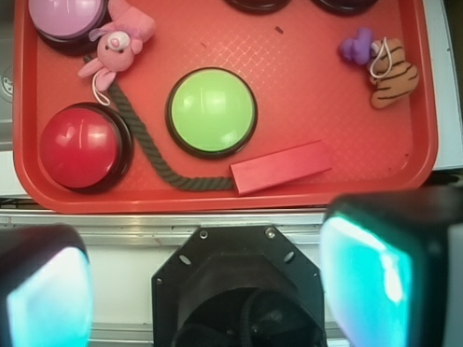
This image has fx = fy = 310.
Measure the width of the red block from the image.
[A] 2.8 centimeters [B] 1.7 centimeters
[A]
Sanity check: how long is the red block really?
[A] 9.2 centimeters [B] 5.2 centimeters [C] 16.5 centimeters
[A]
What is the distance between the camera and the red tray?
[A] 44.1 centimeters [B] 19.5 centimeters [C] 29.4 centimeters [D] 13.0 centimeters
[C]
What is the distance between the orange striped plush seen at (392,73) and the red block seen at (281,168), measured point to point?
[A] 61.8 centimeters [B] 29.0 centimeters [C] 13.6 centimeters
[C]
